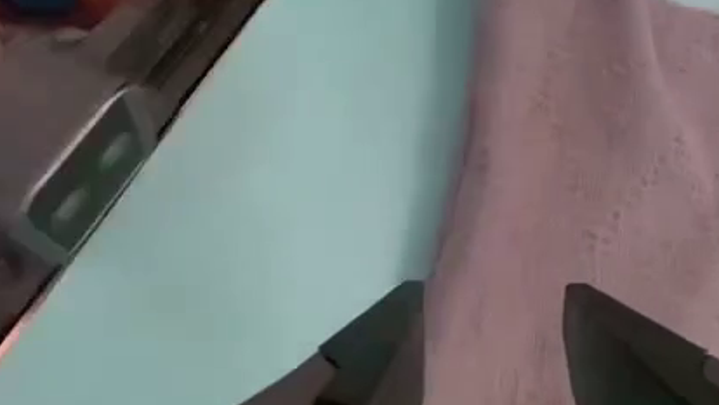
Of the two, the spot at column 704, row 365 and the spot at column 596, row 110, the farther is the spot at column 596, row 110.
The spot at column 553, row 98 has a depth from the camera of 25.7 cm.
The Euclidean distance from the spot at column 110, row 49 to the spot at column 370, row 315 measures 13.5 cm.
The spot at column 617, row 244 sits 24.2 cm from the camera.
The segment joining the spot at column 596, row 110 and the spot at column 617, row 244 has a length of 6.7 cm.
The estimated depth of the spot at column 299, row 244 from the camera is 20.9 cm.
